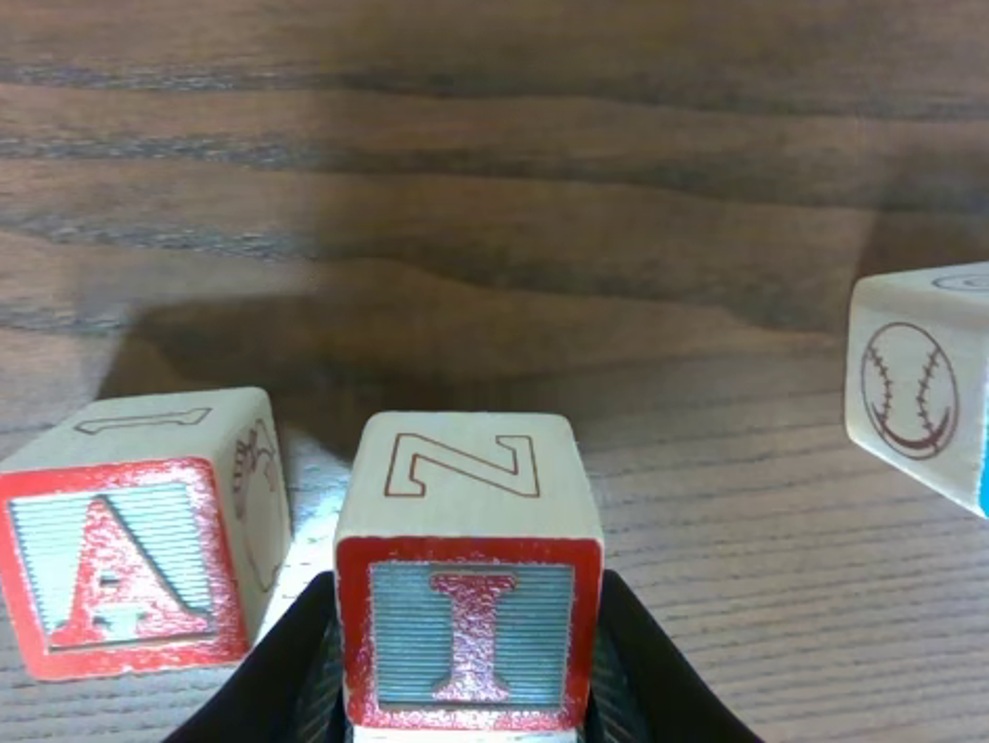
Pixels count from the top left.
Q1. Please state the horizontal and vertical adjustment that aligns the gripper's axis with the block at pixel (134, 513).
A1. Adjust 1.5 inches to the left and 0.8 inches up.

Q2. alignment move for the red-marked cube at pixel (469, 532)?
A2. The move is 0.1 inches to the right and 0.9 inches up.

